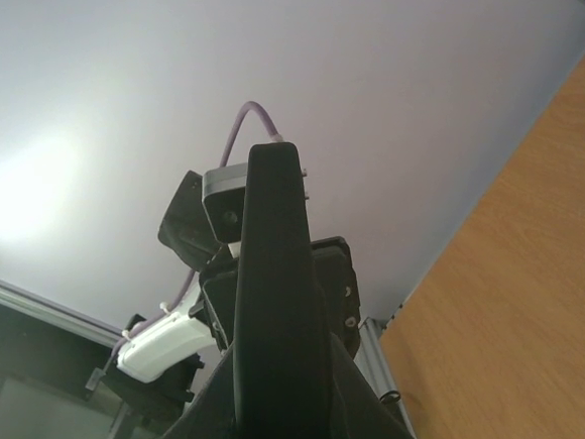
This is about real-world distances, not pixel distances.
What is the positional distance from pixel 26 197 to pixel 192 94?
388 mm

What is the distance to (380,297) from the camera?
34.51 inches

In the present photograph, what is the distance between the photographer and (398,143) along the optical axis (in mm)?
755

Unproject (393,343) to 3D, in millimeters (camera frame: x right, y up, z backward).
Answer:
(195, -238, -769)

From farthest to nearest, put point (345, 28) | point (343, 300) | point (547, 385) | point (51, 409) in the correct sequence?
point (51, 409) > point (345, 28) > point (547, 385) > point (343, 300)

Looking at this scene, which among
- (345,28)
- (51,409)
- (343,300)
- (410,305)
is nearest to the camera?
(343,300)

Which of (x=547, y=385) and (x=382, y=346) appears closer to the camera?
(x=547, y=385)

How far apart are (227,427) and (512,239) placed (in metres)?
0.65

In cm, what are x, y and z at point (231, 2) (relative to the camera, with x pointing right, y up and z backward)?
(-10.2, 36.2, -65.0)

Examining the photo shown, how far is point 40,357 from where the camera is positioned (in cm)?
87.6

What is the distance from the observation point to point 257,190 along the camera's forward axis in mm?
100

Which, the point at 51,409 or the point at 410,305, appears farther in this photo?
the point at 51,409

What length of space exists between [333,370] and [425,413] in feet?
2.08

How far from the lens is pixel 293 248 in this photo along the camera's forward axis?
0.08m

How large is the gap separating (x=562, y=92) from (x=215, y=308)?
0.69 m

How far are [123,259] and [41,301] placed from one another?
8.43 inches

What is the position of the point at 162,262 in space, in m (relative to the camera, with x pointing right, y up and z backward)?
(-0.270, -0.090, -0.820)

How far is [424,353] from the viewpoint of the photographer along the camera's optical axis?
67.6 centimetres

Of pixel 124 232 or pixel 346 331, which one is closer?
pixel 346 331

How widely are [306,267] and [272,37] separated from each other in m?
0.68

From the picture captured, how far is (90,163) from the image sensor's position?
73.5cm

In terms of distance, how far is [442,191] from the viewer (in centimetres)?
79.2

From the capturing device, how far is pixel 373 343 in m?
0.83
